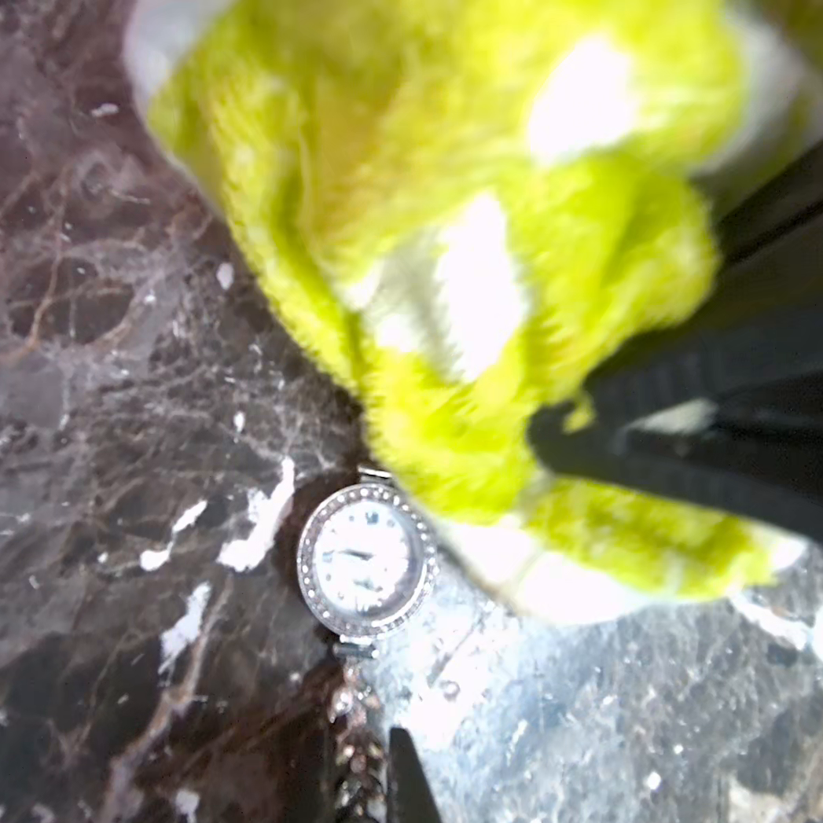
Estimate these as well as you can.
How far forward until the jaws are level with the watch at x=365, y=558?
Roughly 0.7in ahead of the tips.
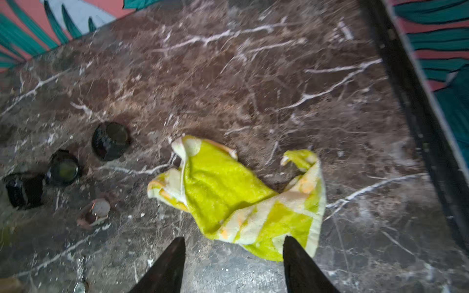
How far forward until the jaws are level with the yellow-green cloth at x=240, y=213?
Roughly 4.9in ahead of the tips.
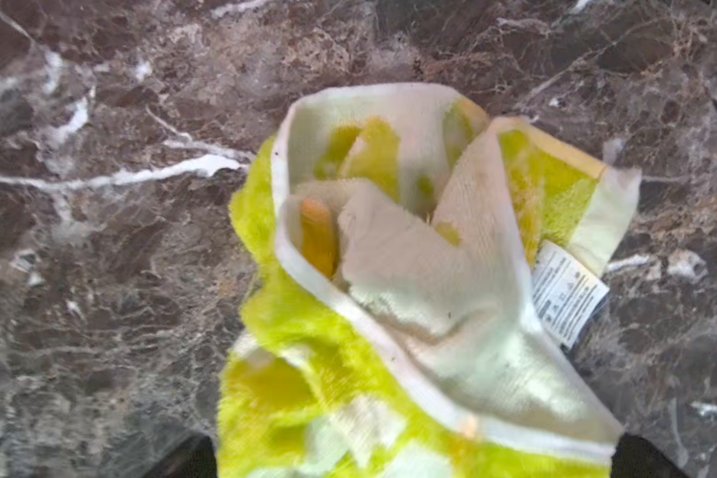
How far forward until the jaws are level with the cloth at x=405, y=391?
Roughly 1.4in ahead of the tips.
